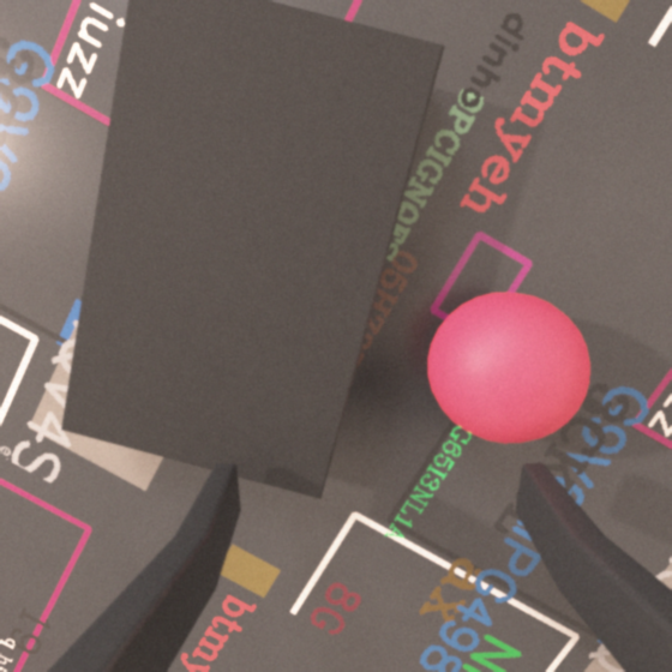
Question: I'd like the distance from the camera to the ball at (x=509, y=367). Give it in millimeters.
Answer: approx. 103 mm

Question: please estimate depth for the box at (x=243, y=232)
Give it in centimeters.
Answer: approx. 11.7 cm

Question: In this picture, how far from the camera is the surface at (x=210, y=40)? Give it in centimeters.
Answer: approx. 11.0 cm

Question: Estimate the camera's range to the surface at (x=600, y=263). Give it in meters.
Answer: approx. 0.138 m

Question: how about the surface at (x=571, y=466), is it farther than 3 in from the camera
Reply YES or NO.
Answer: YES

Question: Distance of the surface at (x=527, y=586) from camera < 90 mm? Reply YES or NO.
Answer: NO

